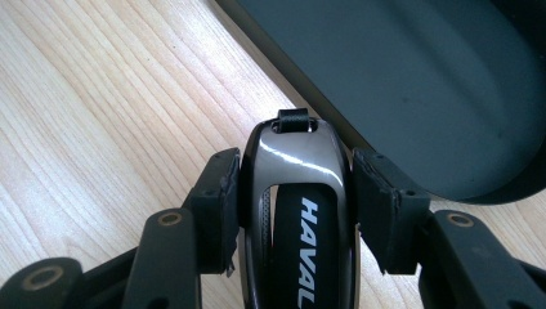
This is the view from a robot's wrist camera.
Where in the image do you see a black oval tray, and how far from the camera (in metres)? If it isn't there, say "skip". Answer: (x=412, y=83), 0.19 m
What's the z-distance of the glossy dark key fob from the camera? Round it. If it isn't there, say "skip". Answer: Around 0.09 m.
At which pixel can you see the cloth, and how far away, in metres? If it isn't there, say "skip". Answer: skip
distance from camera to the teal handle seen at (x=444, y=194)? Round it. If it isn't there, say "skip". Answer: skip
